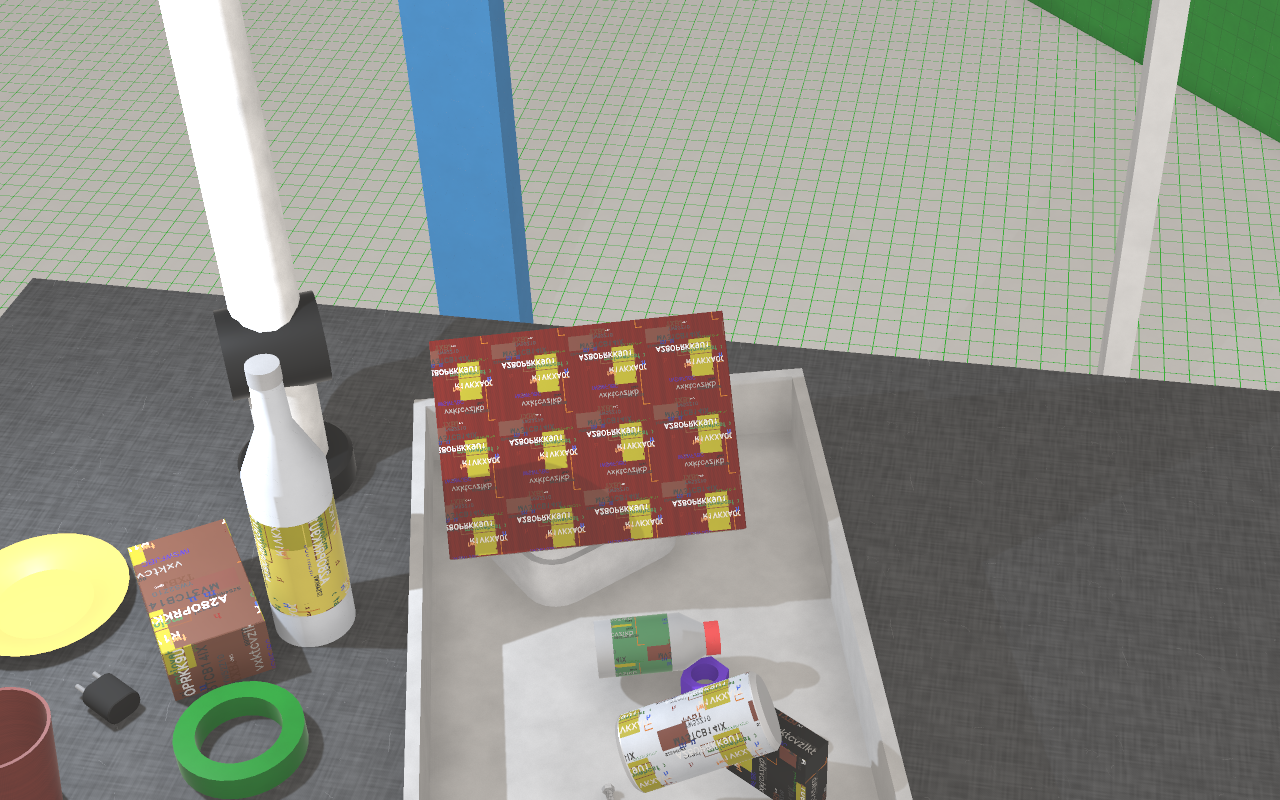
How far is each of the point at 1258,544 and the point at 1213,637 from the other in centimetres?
14.2

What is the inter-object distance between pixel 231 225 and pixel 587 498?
41.6 centimetres

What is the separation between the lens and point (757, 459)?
185.2cm

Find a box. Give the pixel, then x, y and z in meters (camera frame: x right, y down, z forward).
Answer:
(201, 609), at (-0.397, 0.190, 1.626)

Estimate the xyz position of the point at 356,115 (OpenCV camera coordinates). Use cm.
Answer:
(-67.8, -68.1, 429.6)

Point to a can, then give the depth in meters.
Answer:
(697,732), 1.421 meters

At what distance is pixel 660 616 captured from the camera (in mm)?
1585

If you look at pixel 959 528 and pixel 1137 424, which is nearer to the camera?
pixel 959 528

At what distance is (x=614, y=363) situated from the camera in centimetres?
164.8

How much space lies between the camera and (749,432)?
6.181 ft

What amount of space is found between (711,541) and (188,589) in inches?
19.60

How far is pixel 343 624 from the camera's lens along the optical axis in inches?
65.92

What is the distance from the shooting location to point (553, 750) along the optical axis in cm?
155.6

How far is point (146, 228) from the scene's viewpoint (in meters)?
3.934

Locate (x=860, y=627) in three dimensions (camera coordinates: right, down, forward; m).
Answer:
(0.191, 0.197, 1.558)

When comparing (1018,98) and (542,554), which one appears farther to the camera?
(1018,98)

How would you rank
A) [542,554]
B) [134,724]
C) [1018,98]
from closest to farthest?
[134,724], [542,554], [1018,98]

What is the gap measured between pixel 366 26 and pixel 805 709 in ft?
11.267

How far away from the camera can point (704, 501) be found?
5.368 ft
